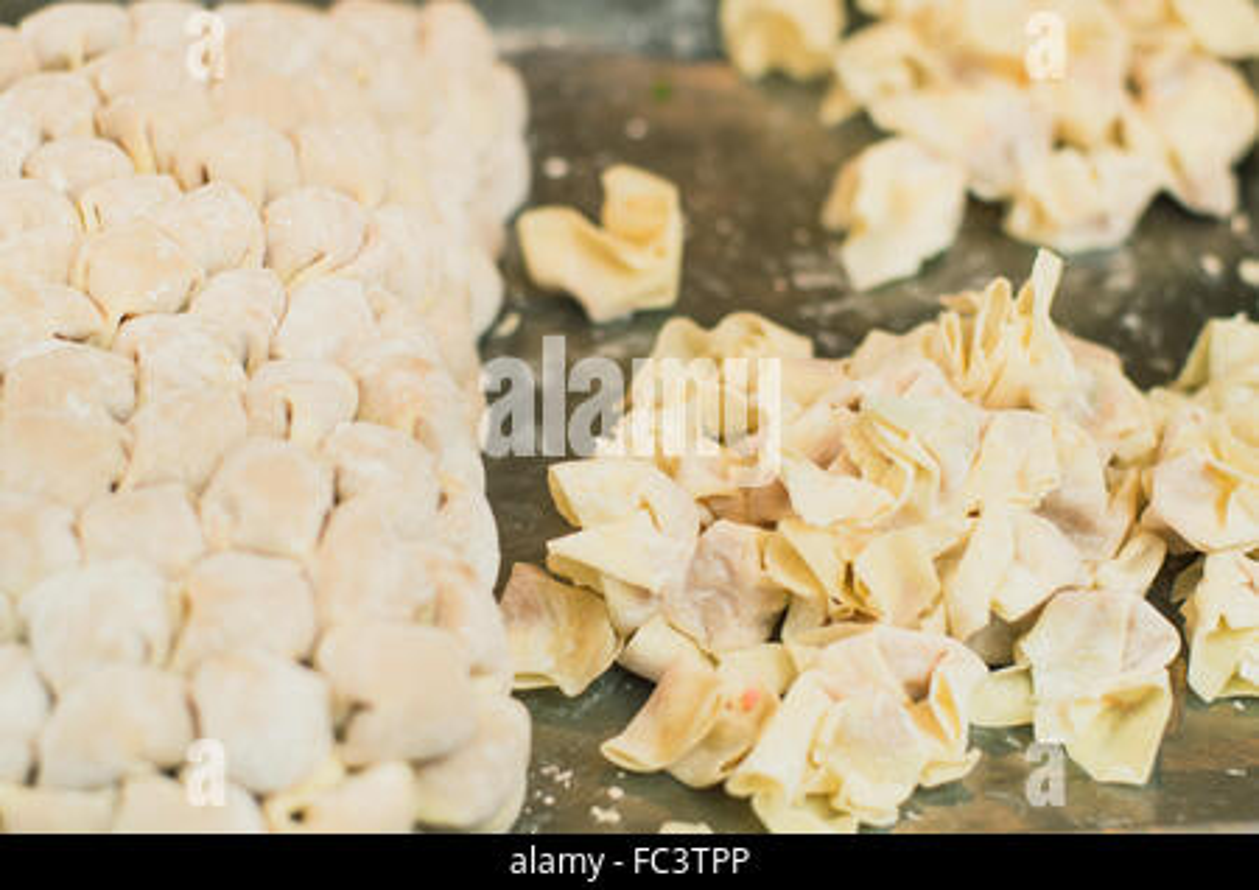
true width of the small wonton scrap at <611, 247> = 1.8 inches
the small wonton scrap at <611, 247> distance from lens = 31.7 inches
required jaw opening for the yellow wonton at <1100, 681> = 1.5 inches
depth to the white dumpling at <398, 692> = 22.2 inches
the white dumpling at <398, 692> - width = 1.6 inches
